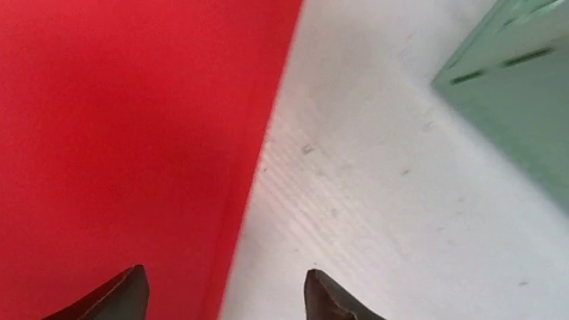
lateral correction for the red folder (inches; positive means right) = -2.6
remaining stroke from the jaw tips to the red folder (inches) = 3.3
